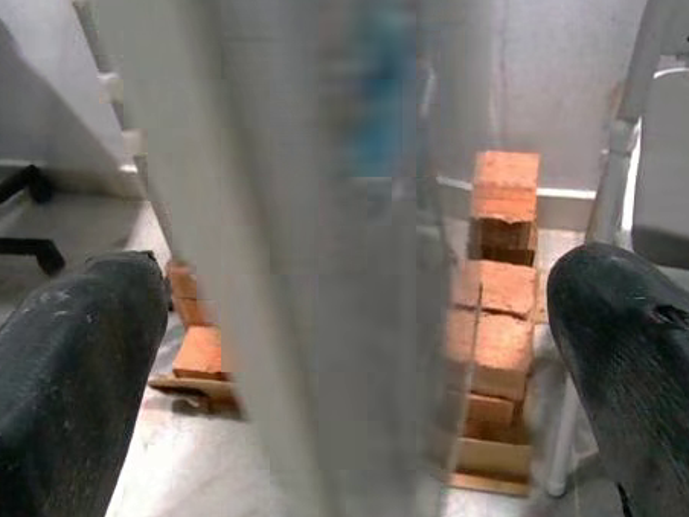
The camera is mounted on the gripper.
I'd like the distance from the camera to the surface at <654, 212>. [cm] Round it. 62 cm
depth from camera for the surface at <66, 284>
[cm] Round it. 8 cm
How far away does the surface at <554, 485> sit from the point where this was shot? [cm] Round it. 83 cm
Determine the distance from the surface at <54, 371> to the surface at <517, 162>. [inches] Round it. 41 in
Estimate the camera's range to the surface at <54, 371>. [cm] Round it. 6 cm
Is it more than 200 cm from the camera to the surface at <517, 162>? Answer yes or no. no
